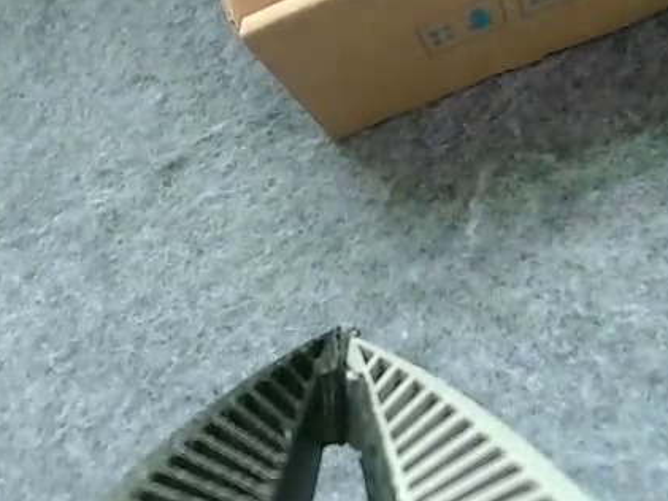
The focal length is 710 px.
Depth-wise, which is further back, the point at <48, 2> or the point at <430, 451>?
the point at <48, 2>
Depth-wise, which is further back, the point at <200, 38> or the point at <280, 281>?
the point at <200, 38>
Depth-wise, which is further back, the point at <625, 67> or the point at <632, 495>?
the point at <625, 67>
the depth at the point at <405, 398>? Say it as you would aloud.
eleven centimetres
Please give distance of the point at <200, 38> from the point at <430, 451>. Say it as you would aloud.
sixteen centimetres
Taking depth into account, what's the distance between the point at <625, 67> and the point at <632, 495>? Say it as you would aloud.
ten centimetres
